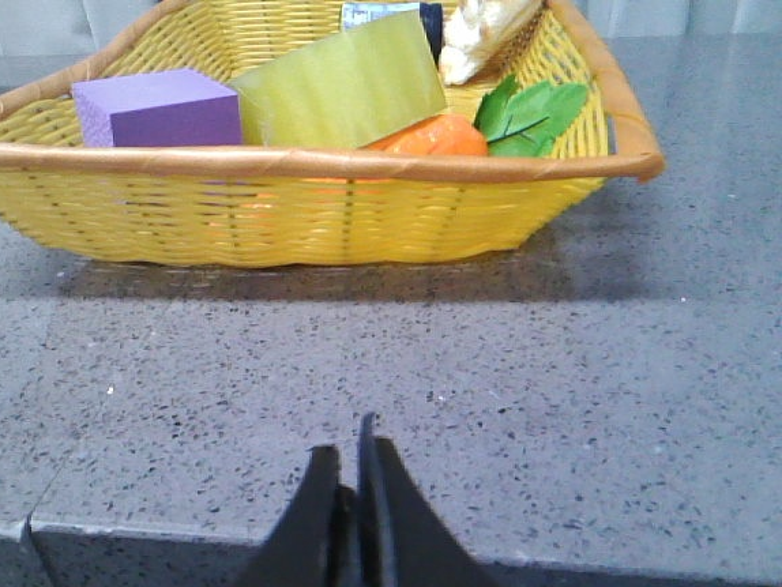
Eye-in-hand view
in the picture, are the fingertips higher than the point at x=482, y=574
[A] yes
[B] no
[A] yes
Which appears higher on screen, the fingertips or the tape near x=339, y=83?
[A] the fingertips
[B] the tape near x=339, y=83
[B] the tape near x=339, y=83
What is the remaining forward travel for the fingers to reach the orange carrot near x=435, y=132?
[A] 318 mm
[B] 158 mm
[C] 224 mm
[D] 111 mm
[C] 224 mm
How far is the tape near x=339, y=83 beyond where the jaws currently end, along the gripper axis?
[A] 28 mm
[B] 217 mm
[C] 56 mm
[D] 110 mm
[B] 217 mm
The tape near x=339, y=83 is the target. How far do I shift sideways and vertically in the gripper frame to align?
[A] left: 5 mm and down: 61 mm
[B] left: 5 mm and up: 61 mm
[B] left: 5 mm and up: 61 mm
